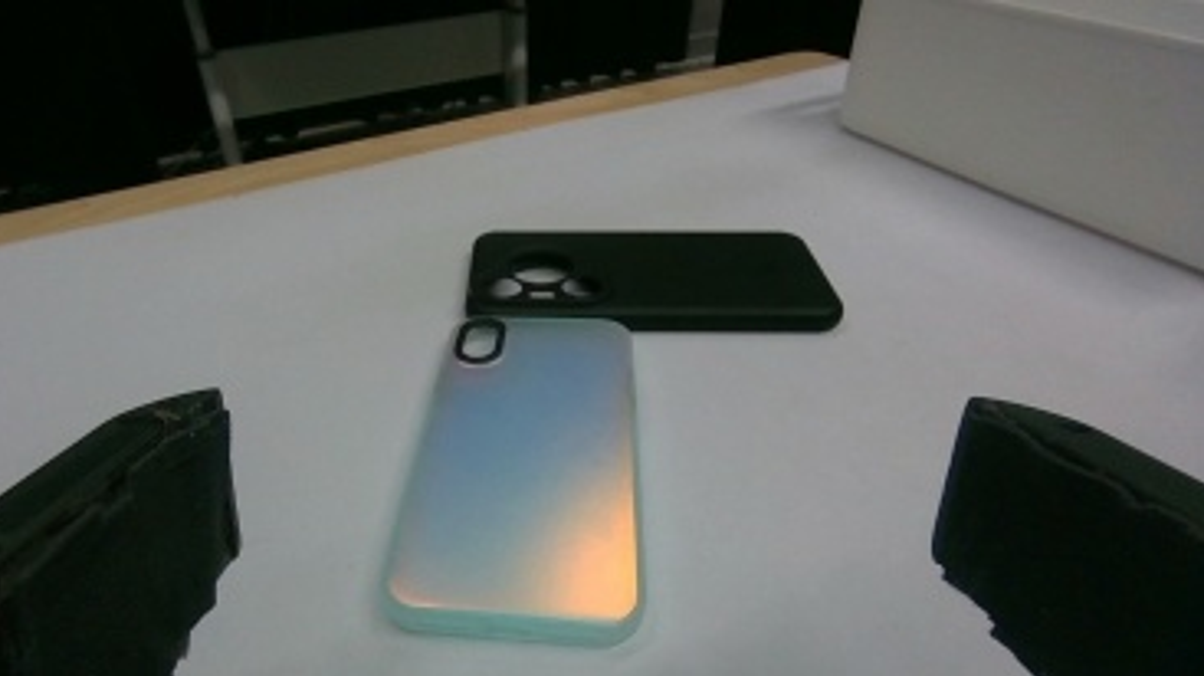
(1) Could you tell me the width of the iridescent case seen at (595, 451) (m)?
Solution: ~0.072m
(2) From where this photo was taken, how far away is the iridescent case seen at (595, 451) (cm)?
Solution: ~24.0cm
